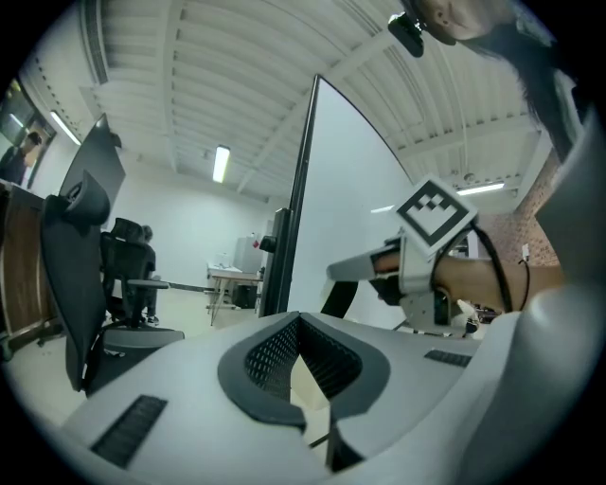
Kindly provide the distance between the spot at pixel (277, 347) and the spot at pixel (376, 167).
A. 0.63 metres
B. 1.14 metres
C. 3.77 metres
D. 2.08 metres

A. 0.63 metres

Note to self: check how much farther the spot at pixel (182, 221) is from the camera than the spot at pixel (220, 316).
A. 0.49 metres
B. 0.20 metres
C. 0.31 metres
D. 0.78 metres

D. 0.78 metres

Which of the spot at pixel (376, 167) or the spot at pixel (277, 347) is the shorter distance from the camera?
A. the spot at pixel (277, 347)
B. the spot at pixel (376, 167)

A. the spot at pixel (277, 347)

